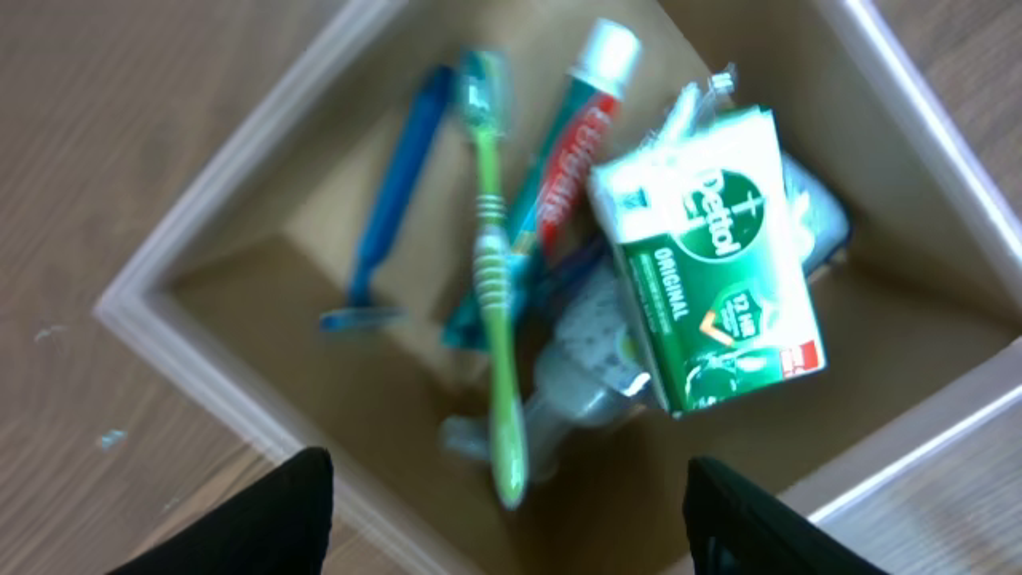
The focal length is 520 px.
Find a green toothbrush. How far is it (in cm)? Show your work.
Position in the image: (484, 77)
Edges: (481, 51), (506, 507)
Size in the image = √((506 − 481)² + (507 − 51)²) = 457 px
True size ≈ 17.9 cm
Depth = focal length × true size / size in the image = 520 × 17.9 / 457 = 20.4 cm
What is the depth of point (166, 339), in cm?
14.4
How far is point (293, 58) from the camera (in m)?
0.211
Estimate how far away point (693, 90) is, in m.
0.153
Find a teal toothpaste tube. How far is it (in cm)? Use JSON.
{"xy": [545, 205], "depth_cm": 20.5}
